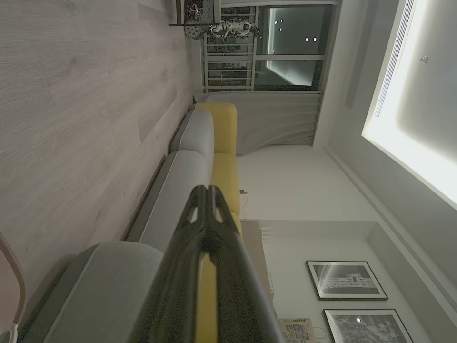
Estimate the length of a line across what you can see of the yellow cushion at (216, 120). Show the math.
True size ≈ 64.3 cm
Edge pixels: (216, 103), (216, 152)
Size in the image = 152 − 103 = 49 px
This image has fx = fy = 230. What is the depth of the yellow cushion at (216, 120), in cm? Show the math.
Depth = focal length × true size ÷ size in the image = 230 × 64.3 ÷ 49 = 301.8 cm
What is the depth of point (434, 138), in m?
2.371
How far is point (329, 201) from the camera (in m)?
2.779
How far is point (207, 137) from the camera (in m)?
2.196
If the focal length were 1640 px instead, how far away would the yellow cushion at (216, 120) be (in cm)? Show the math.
Depth = focal length × true size ÷ size in the image = 1640 × 64.3 ÷ 49 = 2152.1 cm
